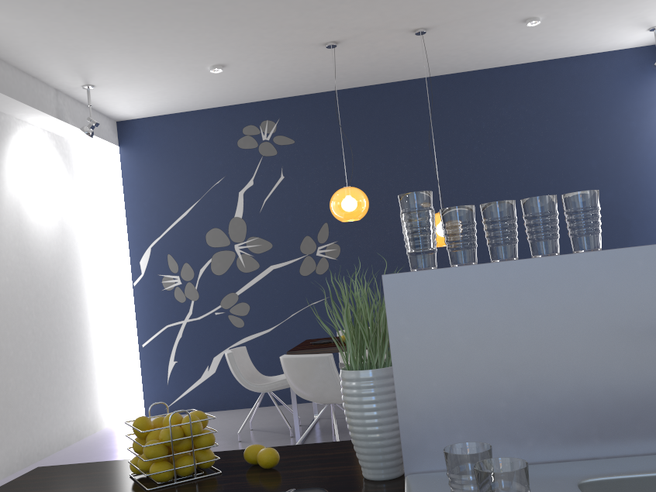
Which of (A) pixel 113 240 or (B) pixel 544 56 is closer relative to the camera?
(B) pixel 544 56

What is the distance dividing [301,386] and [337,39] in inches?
124

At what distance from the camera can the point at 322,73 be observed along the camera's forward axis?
283 inches

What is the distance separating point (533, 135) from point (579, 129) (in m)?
0.50

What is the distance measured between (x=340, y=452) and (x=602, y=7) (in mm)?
5709

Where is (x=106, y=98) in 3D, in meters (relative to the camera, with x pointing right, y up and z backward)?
(-2.33, 1.55, -7.24)

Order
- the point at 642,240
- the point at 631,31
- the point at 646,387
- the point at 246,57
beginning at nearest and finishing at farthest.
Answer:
the point at 646,387, the point at 246,57, the point at 631,31, the point at 642,240

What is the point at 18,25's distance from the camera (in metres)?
5.21

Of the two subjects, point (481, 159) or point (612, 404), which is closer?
point (612, 404)

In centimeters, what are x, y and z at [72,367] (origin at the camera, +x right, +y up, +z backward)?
(-262, -125, -702)

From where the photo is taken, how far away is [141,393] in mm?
8282

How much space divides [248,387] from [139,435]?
4439mm

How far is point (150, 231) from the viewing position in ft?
26.4

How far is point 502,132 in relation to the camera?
25.1 feet

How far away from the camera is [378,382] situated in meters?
1.48

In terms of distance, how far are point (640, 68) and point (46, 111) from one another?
6.17 metres

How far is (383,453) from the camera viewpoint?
149cm

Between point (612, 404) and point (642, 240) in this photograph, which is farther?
point (642, 240)

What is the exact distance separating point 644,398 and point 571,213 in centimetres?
38

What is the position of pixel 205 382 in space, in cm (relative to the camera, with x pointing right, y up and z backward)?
(-141, -157, -790)

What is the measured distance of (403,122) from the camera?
777cm

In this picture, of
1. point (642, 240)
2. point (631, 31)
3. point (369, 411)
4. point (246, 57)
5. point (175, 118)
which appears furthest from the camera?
point (175, 118)

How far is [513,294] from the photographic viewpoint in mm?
1330
